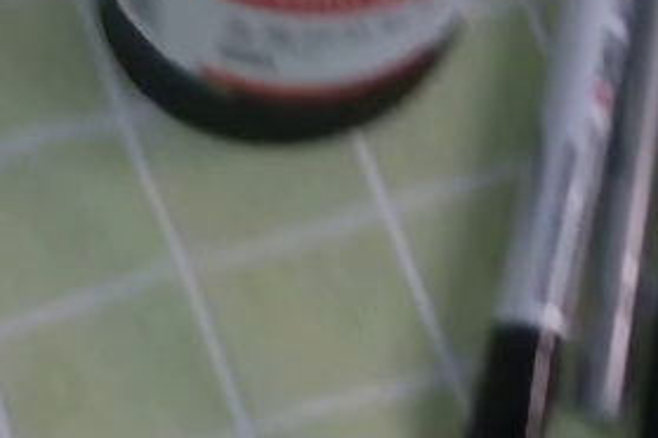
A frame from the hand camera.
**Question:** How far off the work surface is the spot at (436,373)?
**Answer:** About 0.0 inches

